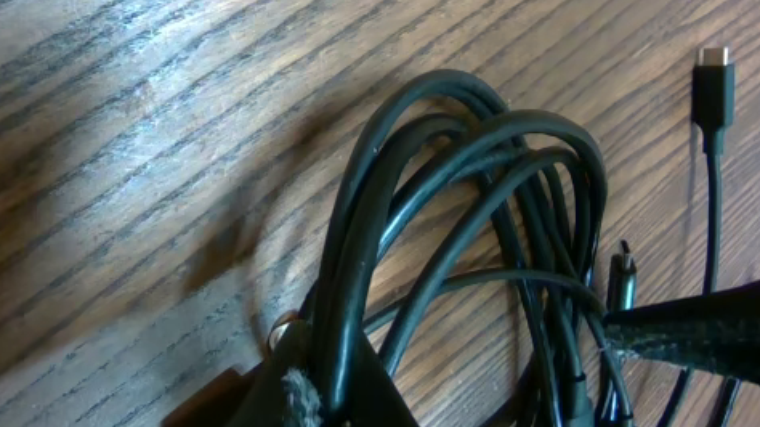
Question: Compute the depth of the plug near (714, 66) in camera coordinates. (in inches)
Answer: Its depth is about 7.7 inches.

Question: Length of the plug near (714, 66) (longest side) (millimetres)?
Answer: around 40 millimetres

